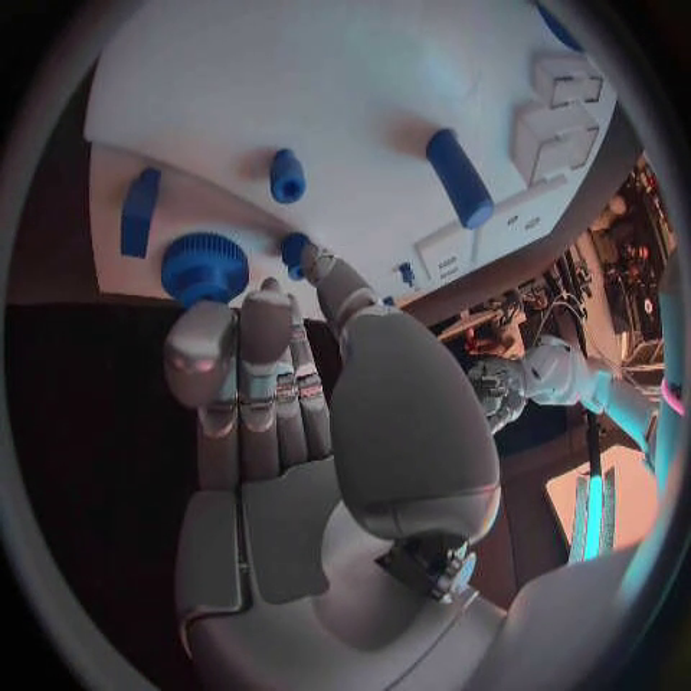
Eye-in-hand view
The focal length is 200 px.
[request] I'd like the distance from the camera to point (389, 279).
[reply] approximately 8.9 in
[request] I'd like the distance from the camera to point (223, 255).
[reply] approximately 4.0 in
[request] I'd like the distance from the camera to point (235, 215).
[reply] approximately 3.5 in
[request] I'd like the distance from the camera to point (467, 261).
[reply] approximately 8.6 in
